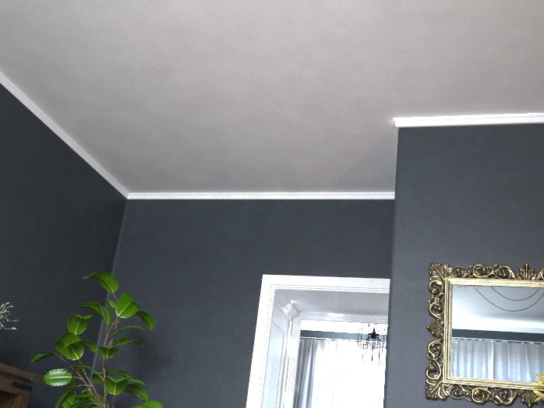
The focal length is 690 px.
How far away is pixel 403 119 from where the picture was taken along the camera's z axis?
4.44m

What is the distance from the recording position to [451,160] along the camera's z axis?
4270 millimetres

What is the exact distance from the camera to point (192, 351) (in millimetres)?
5419

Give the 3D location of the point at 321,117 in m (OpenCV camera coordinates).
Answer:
(0.32, -0.57, 4.56)

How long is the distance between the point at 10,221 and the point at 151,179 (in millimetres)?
1459

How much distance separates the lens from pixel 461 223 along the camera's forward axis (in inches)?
161

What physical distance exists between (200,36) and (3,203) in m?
1.79

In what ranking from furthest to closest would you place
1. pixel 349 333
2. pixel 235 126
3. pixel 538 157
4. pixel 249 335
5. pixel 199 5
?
pixel 349 333 > pixel 249 335 > pixel 235 126 > pixel 538 157 > pixel 199 5

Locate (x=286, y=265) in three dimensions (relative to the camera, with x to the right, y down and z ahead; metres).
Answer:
(0.11, 0.49, 5.51)

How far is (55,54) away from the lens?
4.22m

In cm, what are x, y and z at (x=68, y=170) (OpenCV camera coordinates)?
(-156, -26, 527)

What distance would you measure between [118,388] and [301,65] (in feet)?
7.50

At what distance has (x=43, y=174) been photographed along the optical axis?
195 inches

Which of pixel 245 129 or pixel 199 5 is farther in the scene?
pixel 245 129

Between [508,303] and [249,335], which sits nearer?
[508,303]

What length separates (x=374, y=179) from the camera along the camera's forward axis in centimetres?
533

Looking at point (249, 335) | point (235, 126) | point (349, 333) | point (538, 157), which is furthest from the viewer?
point (349, 333)

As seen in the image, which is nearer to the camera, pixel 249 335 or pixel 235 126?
pixel 235 126

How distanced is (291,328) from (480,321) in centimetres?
259

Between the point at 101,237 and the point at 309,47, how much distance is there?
274cm

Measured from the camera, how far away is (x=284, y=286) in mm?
5421

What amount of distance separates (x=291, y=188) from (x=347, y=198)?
464mm

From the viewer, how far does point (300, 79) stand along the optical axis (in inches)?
164
